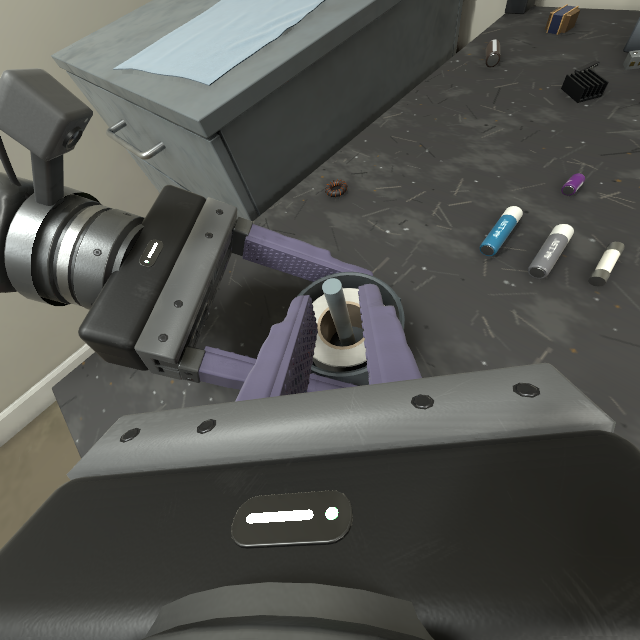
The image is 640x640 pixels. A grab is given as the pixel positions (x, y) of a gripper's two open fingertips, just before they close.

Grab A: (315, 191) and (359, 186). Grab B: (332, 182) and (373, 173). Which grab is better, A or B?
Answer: A

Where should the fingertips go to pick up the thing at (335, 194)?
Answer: [[316, 195], [357, 185]]

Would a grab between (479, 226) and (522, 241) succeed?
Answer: Yes

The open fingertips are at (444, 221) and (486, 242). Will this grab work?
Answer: No

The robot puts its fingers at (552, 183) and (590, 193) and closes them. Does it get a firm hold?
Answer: Yes

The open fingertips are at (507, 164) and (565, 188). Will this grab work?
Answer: No

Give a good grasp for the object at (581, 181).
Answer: [[552, 181], [593, 194]]

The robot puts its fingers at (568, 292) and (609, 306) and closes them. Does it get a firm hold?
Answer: No

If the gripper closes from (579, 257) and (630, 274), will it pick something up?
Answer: Yes

